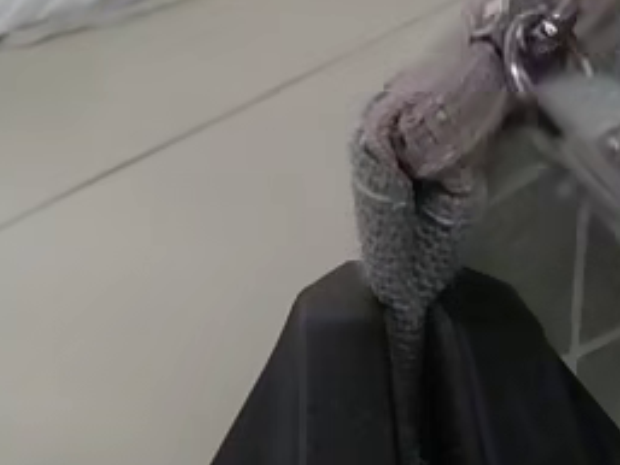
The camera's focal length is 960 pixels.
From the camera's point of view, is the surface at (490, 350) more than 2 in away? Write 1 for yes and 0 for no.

1

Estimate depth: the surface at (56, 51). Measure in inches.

The depth is 15.2 in.

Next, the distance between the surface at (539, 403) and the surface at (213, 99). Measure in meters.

Just about 0.282 m.

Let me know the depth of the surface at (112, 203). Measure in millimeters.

Depth: 287 mm.

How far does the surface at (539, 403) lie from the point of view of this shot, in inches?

Looks like 2.7 in.

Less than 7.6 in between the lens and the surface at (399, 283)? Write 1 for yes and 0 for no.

1

